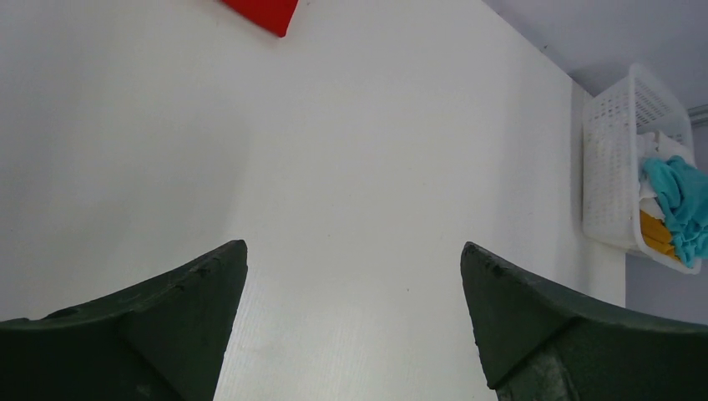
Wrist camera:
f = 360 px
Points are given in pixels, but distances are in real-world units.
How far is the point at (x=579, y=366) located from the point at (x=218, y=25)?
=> around 40.2 cm
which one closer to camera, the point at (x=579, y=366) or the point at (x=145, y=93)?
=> the point at (x=579, y=366)
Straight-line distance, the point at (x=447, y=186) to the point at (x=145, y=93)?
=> around 36.8 cm
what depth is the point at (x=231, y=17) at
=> around 36.7 cm
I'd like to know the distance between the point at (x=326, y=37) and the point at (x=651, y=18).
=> around 54.4 cm
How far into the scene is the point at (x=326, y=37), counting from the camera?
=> around 42.4 cm
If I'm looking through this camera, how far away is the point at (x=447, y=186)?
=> around 49.4 cm
